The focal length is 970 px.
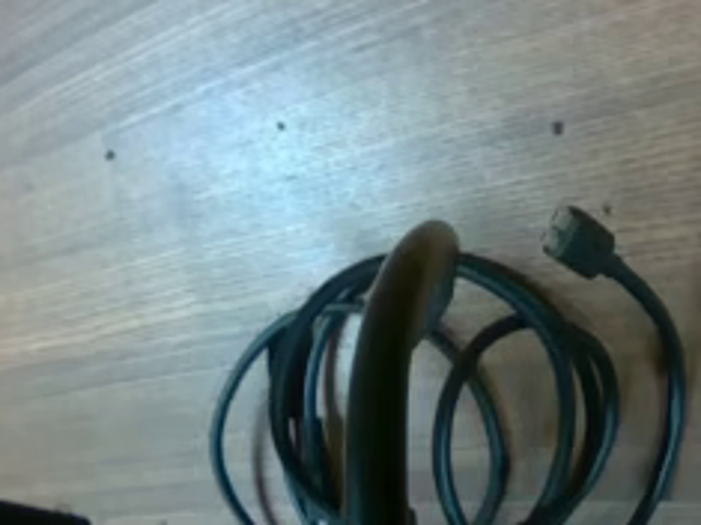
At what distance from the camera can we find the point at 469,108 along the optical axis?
363 mm

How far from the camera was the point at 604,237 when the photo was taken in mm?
335

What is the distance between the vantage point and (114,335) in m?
0.47

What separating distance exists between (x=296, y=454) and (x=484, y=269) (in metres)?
0.11

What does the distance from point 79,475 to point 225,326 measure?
12.9 cm

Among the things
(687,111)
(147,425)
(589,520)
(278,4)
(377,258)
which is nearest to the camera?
(687,111)

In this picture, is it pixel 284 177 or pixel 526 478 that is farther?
pixel 284 177

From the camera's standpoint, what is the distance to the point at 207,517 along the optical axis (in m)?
0.44

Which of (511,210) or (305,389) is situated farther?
(305,389)

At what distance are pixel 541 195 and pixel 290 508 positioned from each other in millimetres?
174

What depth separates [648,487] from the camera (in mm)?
325

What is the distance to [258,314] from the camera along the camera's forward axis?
1.382 ft

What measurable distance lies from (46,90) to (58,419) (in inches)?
6.49

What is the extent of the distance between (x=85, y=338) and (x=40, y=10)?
0.16 metres

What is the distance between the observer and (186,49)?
0.44 m

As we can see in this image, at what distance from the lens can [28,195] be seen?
0.50 meters

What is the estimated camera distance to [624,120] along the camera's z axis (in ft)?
1.09

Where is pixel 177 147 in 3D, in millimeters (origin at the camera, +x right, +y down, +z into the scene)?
(-78, -51, 445)

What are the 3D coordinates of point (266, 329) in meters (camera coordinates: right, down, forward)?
(-0.036, 0.030, 0.418)

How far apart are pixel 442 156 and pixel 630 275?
0.09 metres

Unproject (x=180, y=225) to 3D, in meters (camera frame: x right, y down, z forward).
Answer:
(-0.077, -0.016, 0.445)

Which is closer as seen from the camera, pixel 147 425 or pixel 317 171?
pixel 317 171

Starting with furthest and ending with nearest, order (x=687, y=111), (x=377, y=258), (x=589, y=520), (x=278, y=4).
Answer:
(x=278, y=4), (x=377, y=258), (x=589, y=520), (x=687, y=111)
